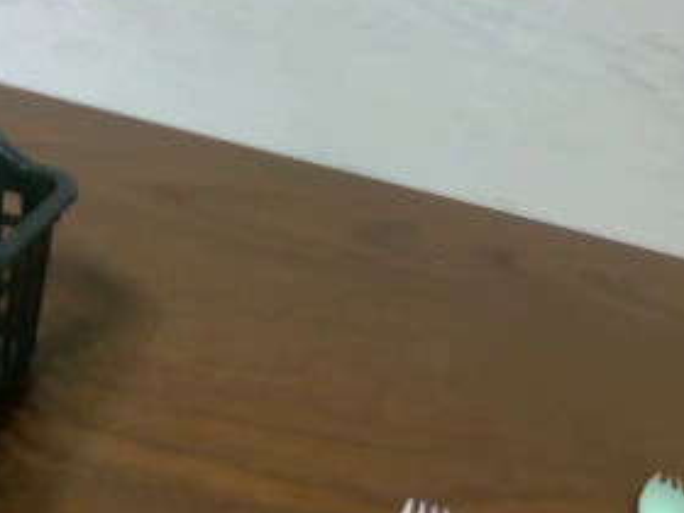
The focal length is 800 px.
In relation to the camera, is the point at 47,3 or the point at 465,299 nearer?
the point at 465,299

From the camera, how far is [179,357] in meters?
0.386

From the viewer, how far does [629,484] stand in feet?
1.189

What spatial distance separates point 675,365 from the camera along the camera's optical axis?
0.467 m

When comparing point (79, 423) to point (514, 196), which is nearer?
point (79, 423)

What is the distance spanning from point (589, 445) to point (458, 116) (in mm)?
285

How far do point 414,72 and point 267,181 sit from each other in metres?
0.130

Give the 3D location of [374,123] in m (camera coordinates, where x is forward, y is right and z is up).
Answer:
(0.597, 0.027, 0.098)

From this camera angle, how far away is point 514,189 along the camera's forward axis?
60.3cm

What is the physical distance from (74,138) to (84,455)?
30.7 cm

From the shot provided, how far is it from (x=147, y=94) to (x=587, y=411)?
396 mm

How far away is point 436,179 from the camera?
24.01 inches

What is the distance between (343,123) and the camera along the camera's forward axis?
0.601 meters

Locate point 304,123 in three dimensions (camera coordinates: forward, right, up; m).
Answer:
(0.606, -0.025, 0.098)

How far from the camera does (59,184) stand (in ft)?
1.094

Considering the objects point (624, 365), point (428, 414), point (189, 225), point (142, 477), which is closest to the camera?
point (142, 477)

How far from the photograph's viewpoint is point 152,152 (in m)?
0.579

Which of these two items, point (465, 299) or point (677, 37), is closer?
point (465, 299)

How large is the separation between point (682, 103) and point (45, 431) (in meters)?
0.463

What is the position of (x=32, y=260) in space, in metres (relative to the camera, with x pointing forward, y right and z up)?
(0.316, -0.115, -0.002)

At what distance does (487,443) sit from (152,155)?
1.071ft

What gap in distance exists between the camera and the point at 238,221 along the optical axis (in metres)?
0.518

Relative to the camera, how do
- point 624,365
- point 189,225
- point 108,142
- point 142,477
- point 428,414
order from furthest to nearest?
point 108,142
point 189,225
point 624,365
point 428,414
point 142,477
